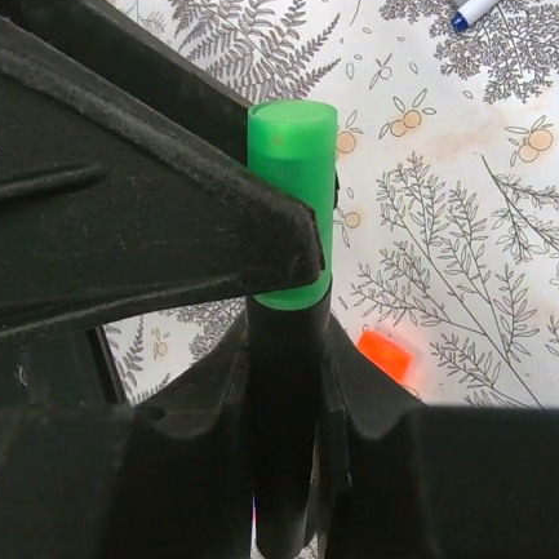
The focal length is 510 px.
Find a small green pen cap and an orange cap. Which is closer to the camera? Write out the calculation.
Small green pen cap: at (293, 133), depth ≈ 7.8 cm
Orange cap: at (378, 349), depth ≈ 23.0 cm
Depths: 7.8 < 23.0
Answer: small green pen cap
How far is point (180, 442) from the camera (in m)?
0.043
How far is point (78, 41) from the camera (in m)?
0.100
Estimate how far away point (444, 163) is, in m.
0.242
